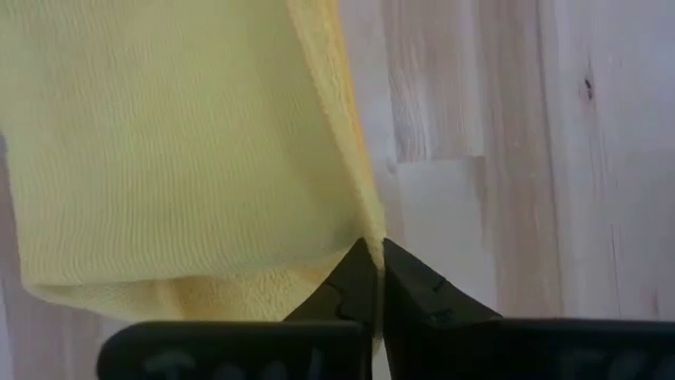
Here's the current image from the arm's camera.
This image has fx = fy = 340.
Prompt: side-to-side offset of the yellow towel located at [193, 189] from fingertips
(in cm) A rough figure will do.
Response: That's 7 centimetres left.

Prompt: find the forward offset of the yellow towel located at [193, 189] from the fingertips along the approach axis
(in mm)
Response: Estimated 32 millimetres.

